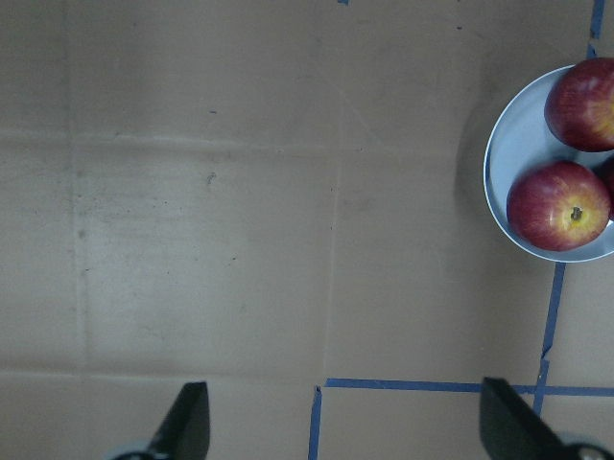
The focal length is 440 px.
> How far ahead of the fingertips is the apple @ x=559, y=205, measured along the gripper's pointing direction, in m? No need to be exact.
0.21 m
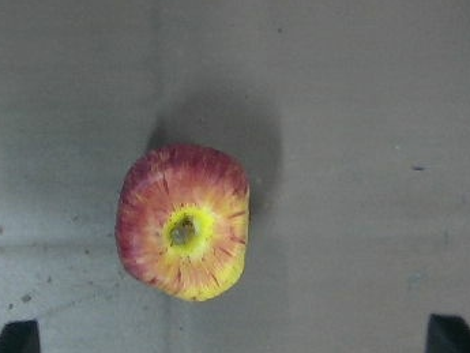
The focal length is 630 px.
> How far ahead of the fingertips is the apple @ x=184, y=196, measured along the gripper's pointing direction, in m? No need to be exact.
0.11 m
